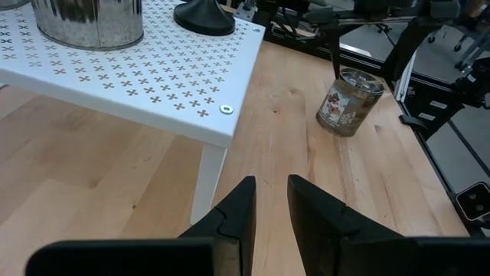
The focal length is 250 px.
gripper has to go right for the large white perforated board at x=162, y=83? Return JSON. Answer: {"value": false}
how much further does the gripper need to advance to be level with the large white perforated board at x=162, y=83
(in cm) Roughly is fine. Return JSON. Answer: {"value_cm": 8}
